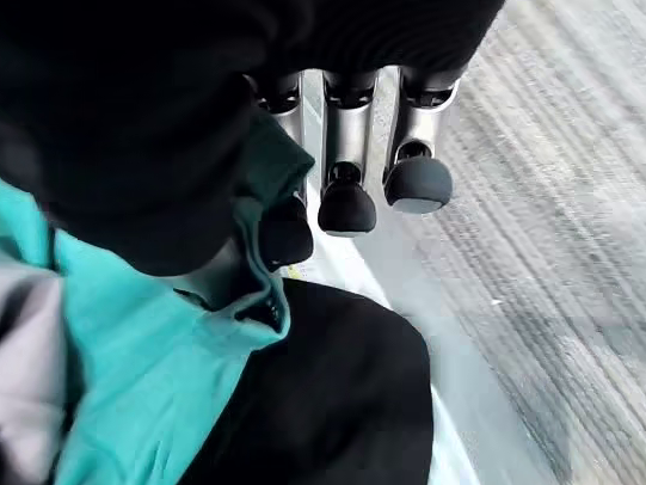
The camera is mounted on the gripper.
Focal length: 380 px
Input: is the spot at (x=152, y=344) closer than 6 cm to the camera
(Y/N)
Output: N
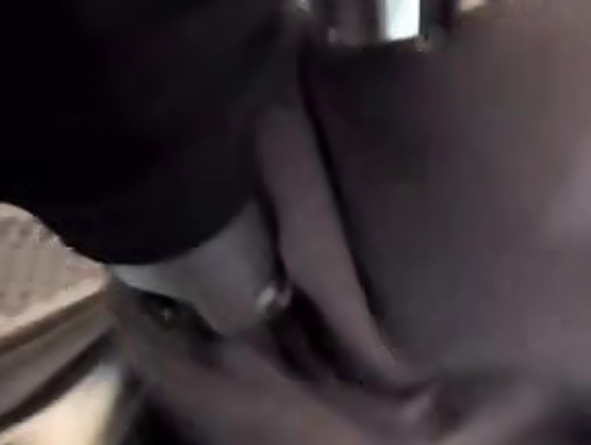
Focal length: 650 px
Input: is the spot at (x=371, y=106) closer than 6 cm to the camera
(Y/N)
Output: N
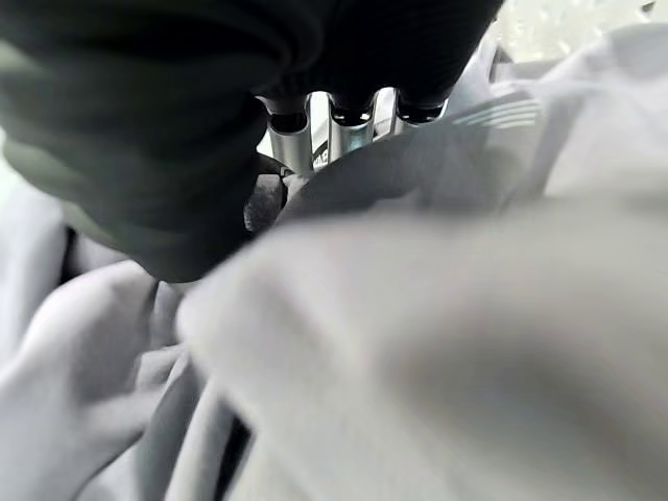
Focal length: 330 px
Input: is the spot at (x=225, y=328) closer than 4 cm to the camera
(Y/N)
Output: N
